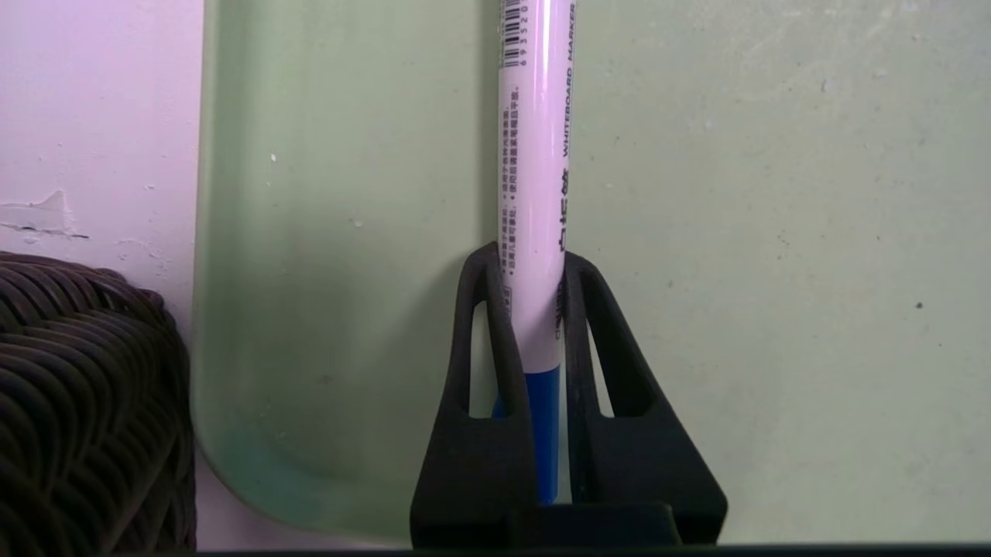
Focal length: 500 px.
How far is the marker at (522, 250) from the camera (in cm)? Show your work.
Physical size: about 1.4 cm
Opposite edges: (498, 250), (564, 251)
Size in the image = sqrt((564 - 498)^2 + (251 - 250)^2) = 66 px
Distance from the camera = focal length * physical size / size in the image = 500 * 1.4 / 66 = 10.6 cm
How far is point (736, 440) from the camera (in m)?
0.135
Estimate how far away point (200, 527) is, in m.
0.149
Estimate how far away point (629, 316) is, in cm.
12.7
